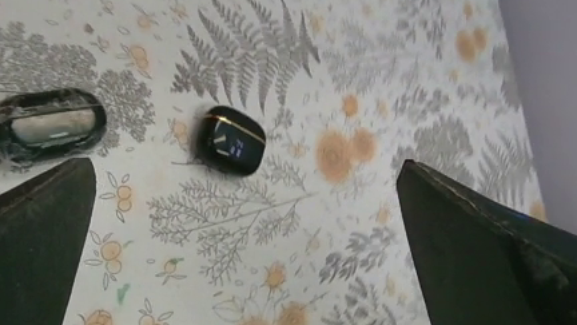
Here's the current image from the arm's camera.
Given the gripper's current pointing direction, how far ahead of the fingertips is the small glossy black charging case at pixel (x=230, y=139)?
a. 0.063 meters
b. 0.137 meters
b
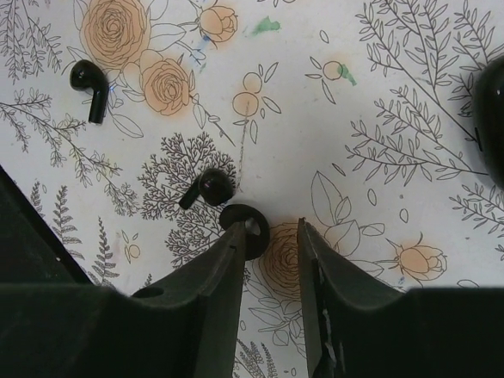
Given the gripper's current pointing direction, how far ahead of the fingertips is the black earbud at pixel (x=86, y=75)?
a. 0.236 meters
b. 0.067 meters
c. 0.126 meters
b
